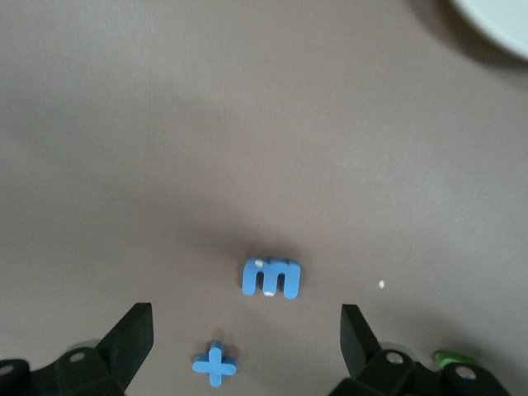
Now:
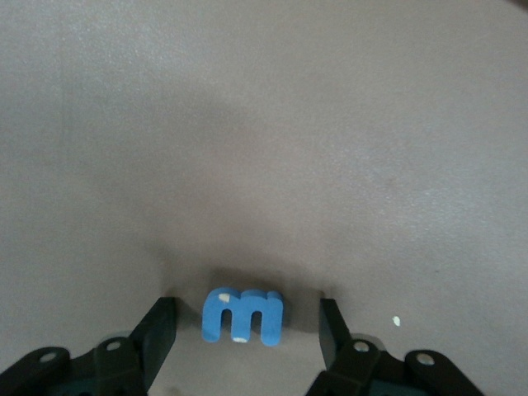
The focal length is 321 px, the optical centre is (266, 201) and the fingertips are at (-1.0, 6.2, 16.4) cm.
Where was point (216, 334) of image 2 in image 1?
[252, 289]
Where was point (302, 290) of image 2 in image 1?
[314, 259]
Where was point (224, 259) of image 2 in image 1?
[258, 235]
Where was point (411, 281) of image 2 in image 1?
[393, 255]
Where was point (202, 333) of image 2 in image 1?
[242, 289]
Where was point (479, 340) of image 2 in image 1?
[442, 299]
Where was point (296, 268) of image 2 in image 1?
[310, 243]
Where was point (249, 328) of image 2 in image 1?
[276, 285]
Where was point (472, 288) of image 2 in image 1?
[438, 261]
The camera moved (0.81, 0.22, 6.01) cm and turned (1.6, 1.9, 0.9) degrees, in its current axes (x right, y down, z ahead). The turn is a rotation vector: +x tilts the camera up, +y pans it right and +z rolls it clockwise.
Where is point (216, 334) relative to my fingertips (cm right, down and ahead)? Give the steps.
Same point in image 1: (252, 289)
Lens distortion: small
With the camera's turn undone = (252, 289) rotated by (-1.6, -1.9, -0.9) degrees = (243, 299)
Disparity in y = 299 - 334 = -35 px
Pixels from centre = 299 - 201 = 98 px
Depth = (focal length * move down - pixels from centre * move ahead) / disparity = (321 * 0.22 - 98 * 6.01) / (-35) = (70.62 - 588.98) / (-35) = -518.36 / (-35) = 14.8 cm
Right of the camera = (x - centre x) * depth / focal length = (216 - 266) * 14.8 / 321 = -2.3 cm
Down from the camera = (y - centre y) * depth / focal length = (334 - 201) * 14.8 / 321 = 6.1 cm
Offset = (right, down, depth) - fingertips = (-2.3, 6.1, 14.8) - (-1.0, 6.2, 16.4) = (-1.3, -0.1, -1.6) cm
If I closed now, would that point be between the fingertips? yes
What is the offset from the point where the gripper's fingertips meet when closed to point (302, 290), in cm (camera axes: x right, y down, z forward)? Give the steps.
Same point in image 1: (314, 259)
Lens distortion: small
With the camera's turn undone = (314, 259) rotated by (-1.6, -1.9, -0.9) degrees = (304, 267)
Disparity in y = 267 - 290 = -23 px
Pixels from centre = 267 - 201 = 66 px
Depth = (focal length * move down - pixels from centre * move ahead) / disparity = (321 * 0.22 - 66 * 6.01) / (-23) = (70.62 - 396.66) / (-23) = -326.04 / (-23) = 14.2 cm
Right of the camera = (x - centre x) * depth / focal length = (302 - 266) * 14.2 / 321 = 1.6 cm
Down from the camera = (y - centre y) * depth / focal length = (290 - 201) * 14.2 / 321 = 3.9 cm
Offset = (right, down, depth) - fingertips = (1.6, 3.9, 14.2) - (-1.0, 6.2, 16.4) = (2.6, -2.3, -2.2) cm
If I closed now, would that point be between the fingertips? no
